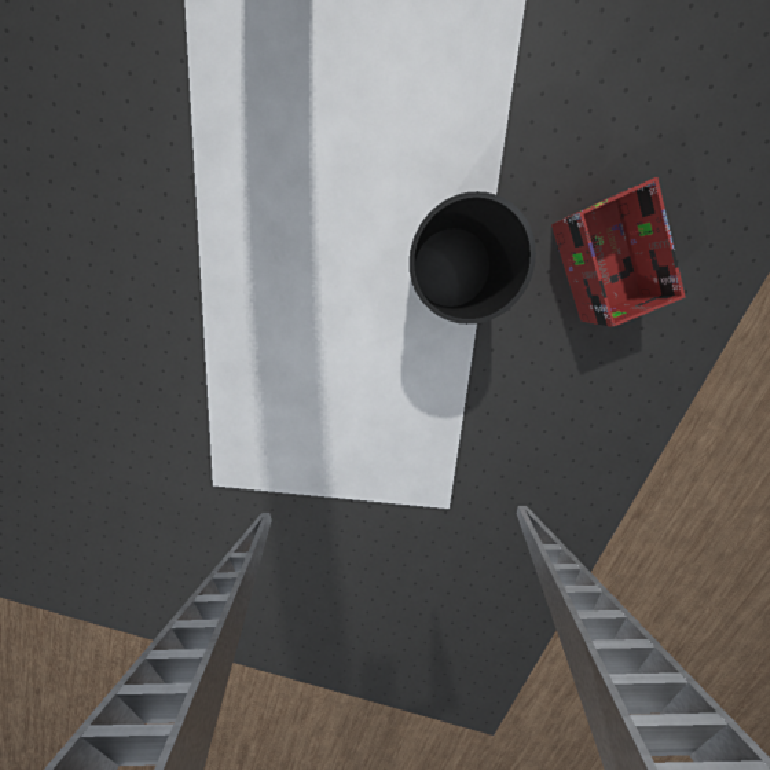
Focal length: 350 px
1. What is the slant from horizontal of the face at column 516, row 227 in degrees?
88
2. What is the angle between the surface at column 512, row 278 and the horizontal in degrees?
88
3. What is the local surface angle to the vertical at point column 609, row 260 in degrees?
90
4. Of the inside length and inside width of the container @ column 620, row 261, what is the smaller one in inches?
2.2
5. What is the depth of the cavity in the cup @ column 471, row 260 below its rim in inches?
4.0
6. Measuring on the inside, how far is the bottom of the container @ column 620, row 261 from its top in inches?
2.1
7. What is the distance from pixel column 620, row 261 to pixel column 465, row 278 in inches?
5.9
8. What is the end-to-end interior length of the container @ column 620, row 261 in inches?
3.7
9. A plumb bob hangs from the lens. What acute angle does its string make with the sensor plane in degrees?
74
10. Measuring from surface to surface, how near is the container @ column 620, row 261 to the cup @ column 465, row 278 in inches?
2.3
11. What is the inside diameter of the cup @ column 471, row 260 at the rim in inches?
3.2
